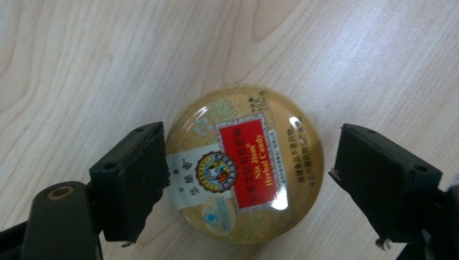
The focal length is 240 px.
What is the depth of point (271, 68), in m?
0.120
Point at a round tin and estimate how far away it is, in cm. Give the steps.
Location: (244, 147)
Edge pixels: (239, 85), (251, 243)
Span in the image = √((251 − 239)² + (243 − 85)²) = 158 px
True span ≈ 6.9 cm
Distance from the camera = focal length × true span / span in the image = 240 × 6.9 / 158 = 10.5 cm
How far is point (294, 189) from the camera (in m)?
0.100
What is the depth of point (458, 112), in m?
0.118
